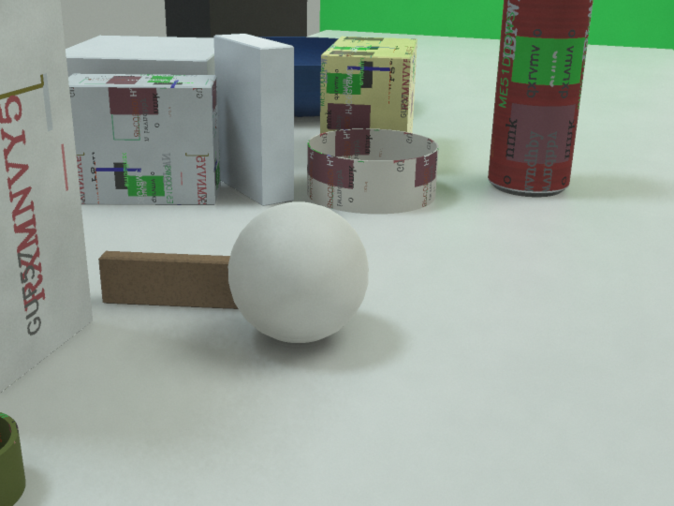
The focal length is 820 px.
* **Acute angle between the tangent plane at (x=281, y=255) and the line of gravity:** 37°
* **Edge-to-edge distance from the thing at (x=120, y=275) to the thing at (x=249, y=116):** 14 centimeters
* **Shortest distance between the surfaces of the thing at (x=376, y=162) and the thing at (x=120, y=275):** 14 centimeters
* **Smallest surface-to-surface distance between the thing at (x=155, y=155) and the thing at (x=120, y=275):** 13 centimeters
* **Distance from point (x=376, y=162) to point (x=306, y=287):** 19 centimeters
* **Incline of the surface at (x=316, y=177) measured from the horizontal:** 90°
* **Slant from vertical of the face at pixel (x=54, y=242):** 0°
